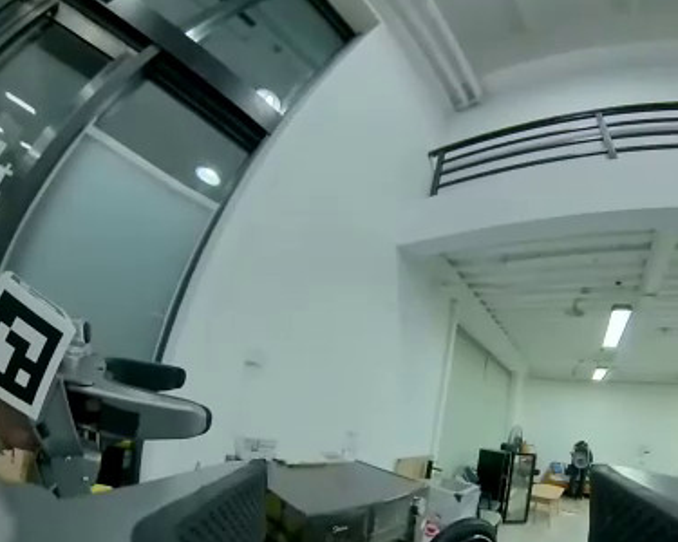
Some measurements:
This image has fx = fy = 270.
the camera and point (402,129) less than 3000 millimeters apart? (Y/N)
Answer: Y
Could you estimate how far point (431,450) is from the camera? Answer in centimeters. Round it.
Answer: 214 centimeters
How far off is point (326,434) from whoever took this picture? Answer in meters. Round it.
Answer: 1.46 meters
